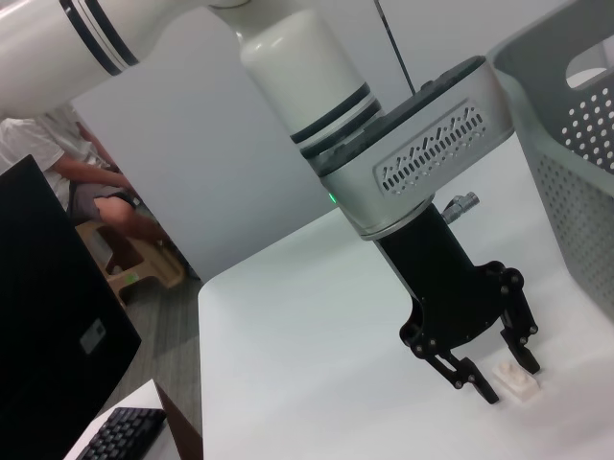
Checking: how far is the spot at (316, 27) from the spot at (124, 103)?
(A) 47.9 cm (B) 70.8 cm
A
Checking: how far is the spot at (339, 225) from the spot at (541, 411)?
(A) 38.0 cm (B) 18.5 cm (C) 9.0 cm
A
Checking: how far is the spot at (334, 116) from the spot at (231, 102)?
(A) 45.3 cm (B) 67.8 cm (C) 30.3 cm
A
